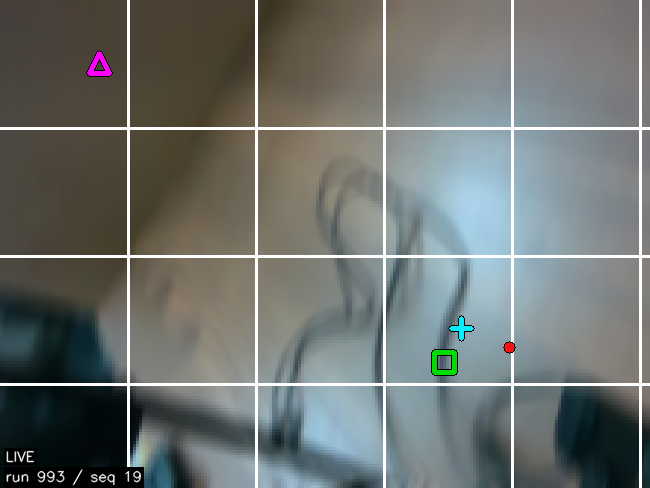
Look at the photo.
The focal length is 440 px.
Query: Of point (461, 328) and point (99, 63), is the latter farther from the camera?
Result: yes
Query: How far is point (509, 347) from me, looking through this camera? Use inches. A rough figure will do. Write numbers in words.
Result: thirteen inches
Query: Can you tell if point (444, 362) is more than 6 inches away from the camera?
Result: yes
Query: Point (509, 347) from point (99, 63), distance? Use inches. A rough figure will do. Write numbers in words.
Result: twenty-eight inches
